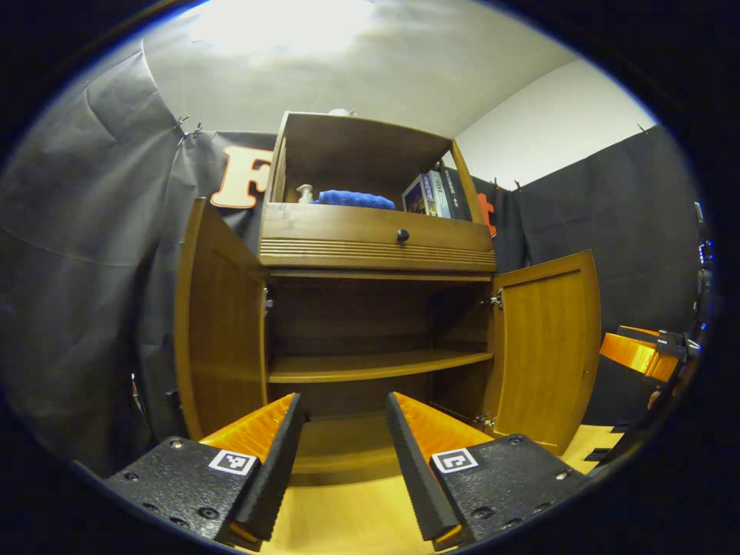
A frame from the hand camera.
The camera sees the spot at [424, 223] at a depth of 533 millimeters.
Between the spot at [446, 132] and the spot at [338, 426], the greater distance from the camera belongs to the spot at [446, 132].
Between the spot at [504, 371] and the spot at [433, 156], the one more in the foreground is the spot at [504, 371].
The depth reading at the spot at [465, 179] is 670 millimeters.
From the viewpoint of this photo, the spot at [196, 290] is 150 millimeters away.
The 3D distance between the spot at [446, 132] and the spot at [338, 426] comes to 2796 millimeters.
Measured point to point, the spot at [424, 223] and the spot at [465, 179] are 306 millimeters apart.
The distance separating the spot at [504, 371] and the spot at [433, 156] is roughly 806 millimeters.
